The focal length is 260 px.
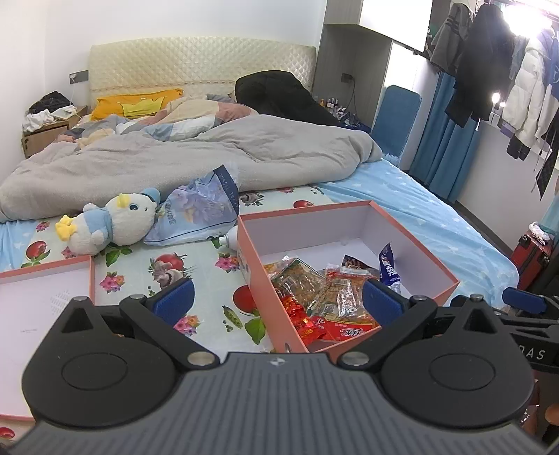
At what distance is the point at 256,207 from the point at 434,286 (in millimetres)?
500

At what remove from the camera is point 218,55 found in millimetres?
1651

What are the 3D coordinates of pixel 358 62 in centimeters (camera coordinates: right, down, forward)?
(70.6, -139.0, 194.4)

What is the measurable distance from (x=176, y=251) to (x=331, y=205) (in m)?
0.363

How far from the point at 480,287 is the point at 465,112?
50.20 inches

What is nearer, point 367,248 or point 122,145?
point 367,248

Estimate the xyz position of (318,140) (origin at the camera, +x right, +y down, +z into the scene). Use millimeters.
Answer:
(155, -312, 997)

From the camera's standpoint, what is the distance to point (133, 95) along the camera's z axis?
148.2cm

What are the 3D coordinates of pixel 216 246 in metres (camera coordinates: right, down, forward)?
(-0.144, 0.063, 0.586)

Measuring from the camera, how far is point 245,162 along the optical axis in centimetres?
81.2

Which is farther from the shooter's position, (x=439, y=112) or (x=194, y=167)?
(x=439, y=112)

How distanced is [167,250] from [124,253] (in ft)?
0.342

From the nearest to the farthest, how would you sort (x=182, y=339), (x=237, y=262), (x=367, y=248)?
(x=182, y=339) → (x=237, y=262) → (x=367, y=248)

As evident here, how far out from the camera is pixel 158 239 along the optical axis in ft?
1.793

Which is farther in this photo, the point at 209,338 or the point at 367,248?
the point at 367,248

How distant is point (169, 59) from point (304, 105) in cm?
113.3

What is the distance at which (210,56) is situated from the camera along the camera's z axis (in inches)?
64.30

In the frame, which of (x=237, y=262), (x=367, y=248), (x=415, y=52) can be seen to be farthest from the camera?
(x=415, y=52)

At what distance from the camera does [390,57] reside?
1.648 metres

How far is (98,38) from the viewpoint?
1247 millimetres

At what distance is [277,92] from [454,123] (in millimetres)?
1795

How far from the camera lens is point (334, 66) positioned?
2001 millimetres

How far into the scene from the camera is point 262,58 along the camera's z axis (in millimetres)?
1780
